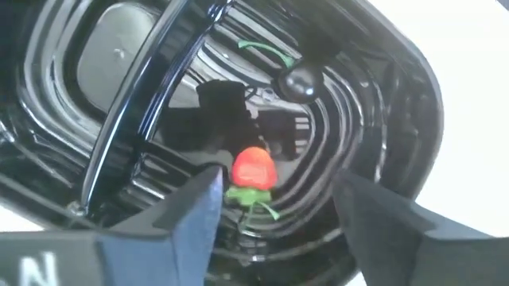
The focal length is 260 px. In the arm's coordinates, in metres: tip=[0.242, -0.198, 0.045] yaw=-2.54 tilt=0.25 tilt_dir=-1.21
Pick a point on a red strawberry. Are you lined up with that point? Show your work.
Red strawberry: pixel (254, 168)
Spot straight below the gripper: (268, 166)
Error right in the picture ≈ -0.008 m
Error up in the picture ≈ -0.002 m
Picture right, in the arm's axes = (cos(yaw), sin(yaw)) = (cos(-2.54), sin(-2.54)) = (-0.824, -0.566)
Picture up, in the arm's axes = (-sin(yaw), cos(yaw)) = (0.566, -0.824)
Move = error right × picture right + error up × picture up = -0.008 × (-0.824, -0.566) + (-0.002) × (0.566, -0.824) = (0.005, 0.006) m
New position = tip + move = (0.242, -0.198) + (0.005, 0.006) = (0.247, -0.192) m
Distance to move = √(0.005² + 0.006²) = 0.008 m
Lined up (within 0.02 m)? 0.008 < 0.02, so yes
